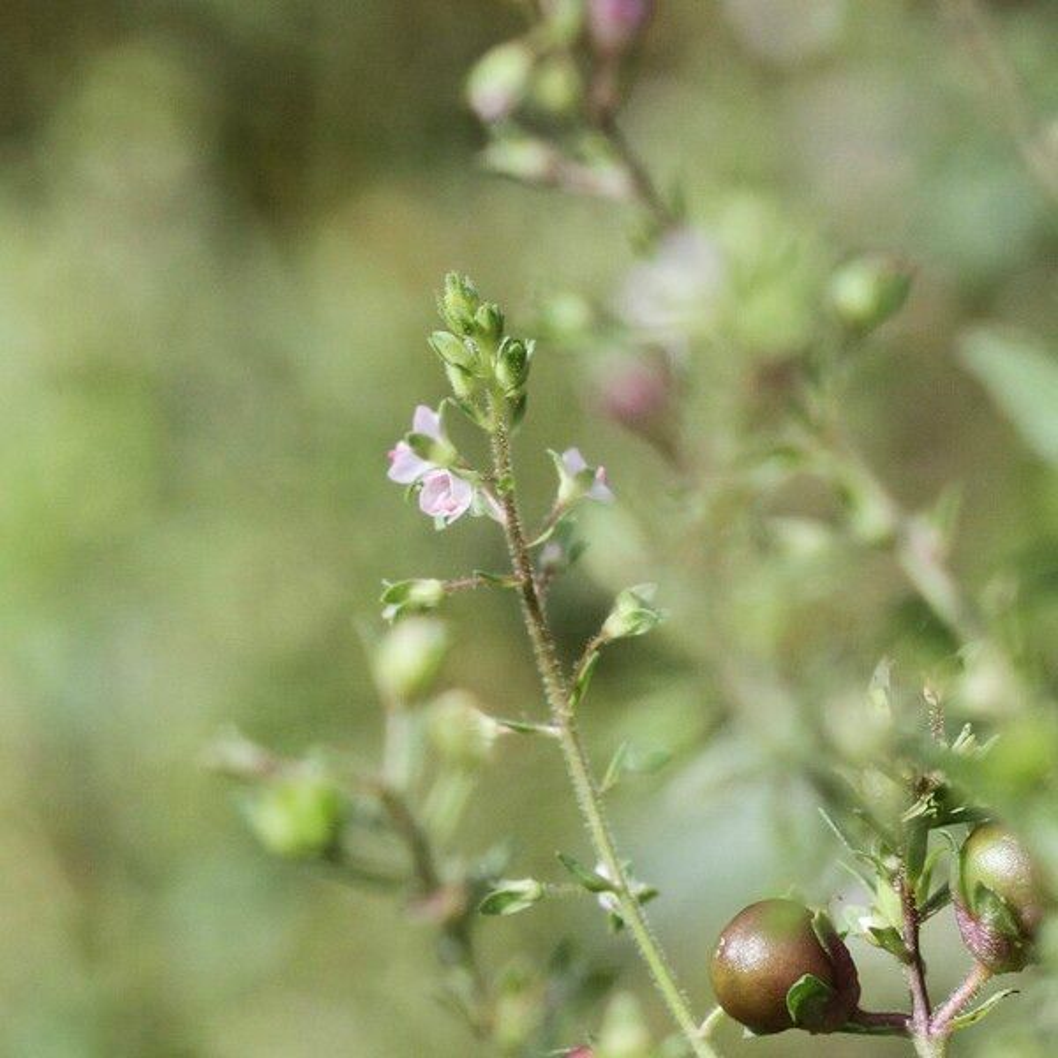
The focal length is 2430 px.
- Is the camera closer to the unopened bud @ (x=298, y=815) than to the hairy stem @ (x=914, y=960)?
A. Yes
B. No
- B
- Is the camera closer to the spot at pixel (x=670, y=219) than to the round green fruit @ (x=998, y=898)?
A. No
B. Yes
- A
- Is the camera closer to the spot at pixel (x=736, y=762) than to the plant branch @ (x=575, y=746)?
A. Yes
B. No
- B
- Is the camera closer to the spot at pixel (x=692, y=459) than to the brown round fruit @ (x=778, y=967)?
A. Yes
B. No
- B
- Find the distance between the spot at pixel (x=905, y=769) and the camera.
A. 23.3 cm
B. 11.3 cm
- B
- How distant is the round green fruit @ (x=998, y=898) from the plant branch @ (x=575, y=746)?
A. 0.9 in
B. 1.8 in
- A
